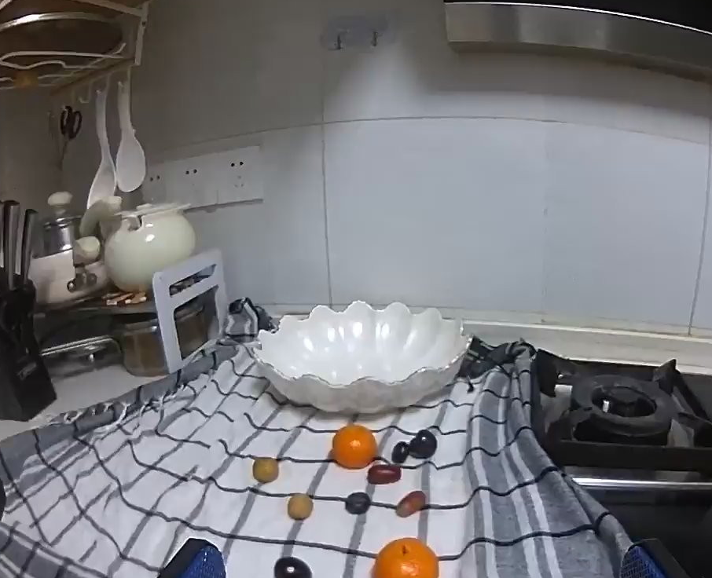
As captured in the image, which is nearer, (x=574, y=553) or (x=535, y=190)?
(x=574, y=553)

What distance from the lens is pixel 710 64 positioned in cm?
46.3

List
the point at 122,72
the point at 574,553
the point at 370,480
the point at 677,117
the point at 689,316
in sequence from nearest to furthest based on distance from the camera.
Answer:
the point at 574,553
the point at 370,480
the point at 677,117
the point at 689,316
the point at 122,72

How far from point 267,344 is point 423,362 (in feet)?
0.72

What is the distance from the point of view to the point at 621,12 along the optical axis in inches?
18.32

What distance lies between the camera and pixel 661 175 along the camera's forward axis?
605mm

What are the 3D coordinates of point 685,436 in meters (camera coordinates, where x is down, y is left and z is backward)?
(0.135, -0.331, -0.388)

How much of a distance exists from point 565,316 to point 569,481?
1.290 ft

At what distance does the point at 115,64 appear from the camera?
69.0 centimetres

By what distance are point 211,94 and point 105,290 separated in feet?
1.22

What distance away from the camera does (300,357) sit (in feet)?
2.25

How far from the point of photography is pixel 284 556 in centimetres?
34.1

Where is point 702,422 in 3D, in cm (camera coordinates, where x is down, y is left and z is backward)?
(11.5, -33.7, -37.0)

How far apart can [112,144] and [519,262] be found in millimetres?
698

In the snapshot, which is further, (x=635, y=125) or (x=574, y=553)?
(x=635, y=125)

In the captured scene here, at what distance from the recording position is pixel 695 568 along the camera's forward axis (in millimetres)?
261

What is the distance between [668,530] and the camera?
0.31m

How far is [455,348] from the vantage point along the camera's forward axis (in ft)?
2.07

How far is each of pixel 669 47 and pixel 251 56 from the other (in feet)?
2.02

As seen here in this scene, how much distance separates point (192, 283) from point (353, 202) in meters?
0.28

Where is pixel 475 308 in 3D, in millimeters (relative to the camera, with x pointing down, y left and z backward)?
(28, -185, -743)

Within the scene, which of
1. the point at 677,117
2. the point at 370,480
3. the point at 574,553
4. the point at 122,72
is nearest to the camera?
the point at 574,553
